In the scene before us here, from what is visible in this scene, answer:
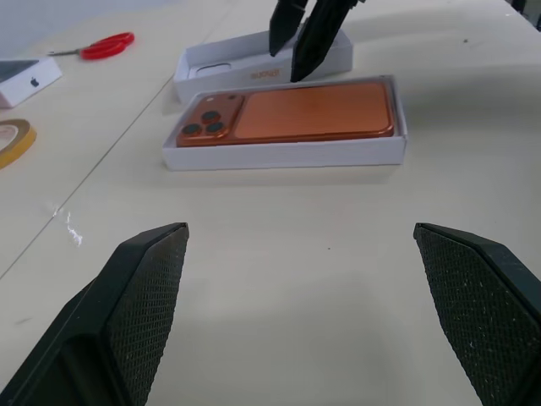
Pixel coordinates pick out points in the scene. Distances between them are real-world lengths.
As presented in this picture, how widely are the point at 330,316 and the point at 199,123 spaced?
18.1 centimetres

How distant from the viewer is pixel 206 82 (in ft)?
1.084

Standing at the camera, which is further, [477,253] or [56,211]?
[56,211]

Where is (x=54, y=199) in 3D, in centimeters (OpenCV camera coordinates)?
(-17.4, -0.4, 26.5)

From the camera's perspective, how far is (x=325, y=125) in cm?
23.0

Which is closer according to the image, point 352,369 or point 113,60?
point 352,369

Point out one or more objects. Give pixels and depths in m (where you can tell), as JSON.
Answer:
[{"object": "shallow white cardboard box", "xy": [283, 152], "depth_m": 0.231}, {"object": "white tall-walled lid", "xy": [211, 69]}]

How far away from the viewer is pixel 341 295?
0.502ft

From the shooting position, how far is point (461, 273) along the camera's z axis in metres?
0.079

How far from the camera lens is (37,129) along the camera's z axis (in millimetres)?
369

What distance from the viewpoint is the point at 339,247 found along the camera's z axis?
179 mm

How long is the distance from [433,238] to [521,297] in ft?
0.098

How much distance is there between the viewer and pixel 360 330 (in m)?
0.135

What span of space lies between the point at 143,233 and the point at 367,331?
9.6 cm

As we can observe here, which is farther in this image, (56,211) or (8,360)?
(56,211)

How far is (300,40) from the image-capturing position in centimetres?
27.2

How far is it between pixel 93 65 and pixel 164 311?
536mm

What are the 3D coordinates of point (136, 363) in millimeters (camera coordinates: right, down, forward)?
(-27, 32, 66)
